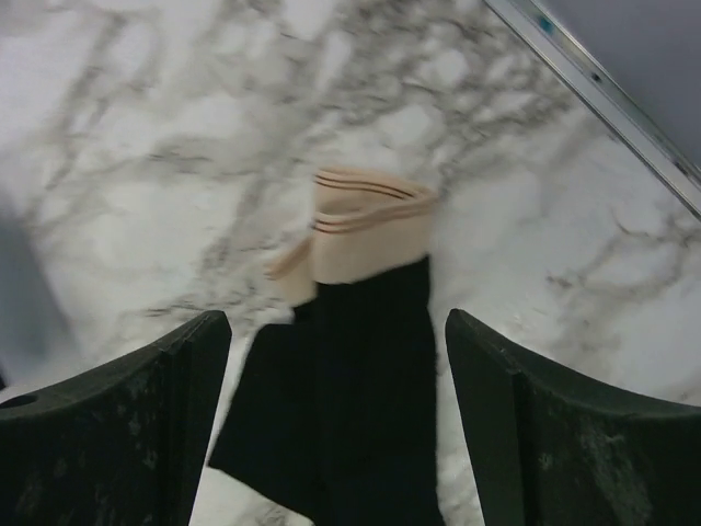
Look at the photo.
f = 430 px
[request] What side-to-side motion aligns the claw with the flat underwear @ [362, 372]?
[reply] 1.0 centimeters right.
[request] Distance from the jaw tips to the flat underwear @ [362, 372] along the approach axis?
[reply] Approx. 2.3 centimeters.
